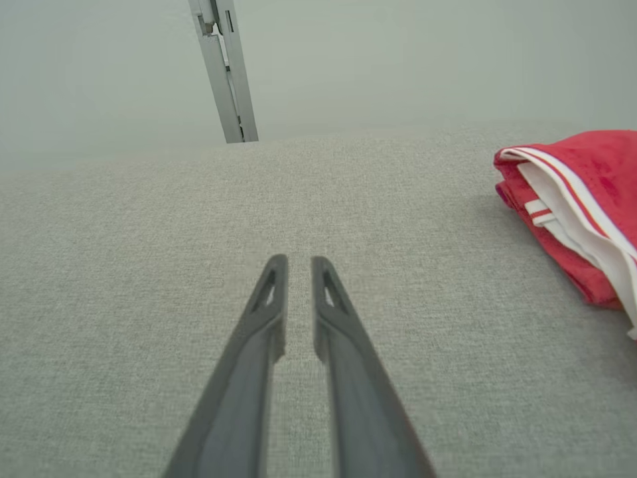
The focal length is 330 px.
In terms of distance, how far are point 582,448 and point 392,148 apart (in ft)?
0.953

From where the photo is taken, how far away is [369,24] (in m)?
0.593

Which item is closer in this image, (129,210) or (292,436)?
(292,436)

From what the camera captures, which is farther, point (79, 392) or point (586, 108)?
point (586, 108)

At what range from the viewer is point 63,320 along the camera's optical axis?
20.4 centimetres

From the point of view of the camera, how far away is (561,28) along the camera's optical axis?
604 millimetres

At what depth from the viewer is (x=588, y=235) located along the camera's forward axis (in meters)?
0.195

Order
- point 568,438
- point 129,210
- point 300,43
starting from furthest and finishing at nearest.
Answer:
1. point 300,43
2. point 129,210
3. point 568,438

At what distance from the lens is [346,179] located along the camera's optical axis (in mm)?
313

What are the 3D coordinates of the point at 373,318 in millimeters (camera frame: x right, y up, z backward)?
(31, -46, -192)

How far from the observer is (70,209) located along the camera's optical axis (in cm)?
32.6

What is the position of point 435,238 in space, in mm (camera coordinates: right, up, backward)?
(82, 0, -240)

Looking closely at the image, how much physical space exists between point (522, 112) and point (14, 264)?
0.849 m

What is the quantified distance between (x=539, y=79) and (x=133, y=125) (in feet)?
2.736

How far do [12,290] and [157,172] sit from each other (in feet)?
0.636

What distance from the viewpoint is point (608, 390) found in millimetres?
157

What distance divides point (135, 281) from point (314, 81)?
1.837ft

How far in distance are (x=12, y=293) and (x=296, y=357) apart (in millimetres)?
236

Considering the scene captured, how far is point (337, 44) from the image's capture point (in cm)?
61.0

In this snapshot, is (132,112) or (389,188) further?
(132,112)

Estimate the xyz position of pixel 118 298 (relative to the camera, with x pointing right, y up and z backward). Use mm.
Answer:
(-139, -41, -215)

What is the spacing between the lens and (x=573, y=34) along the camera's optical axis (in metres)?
0.610

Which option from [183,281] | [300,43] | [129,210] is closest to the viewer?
[183,281]
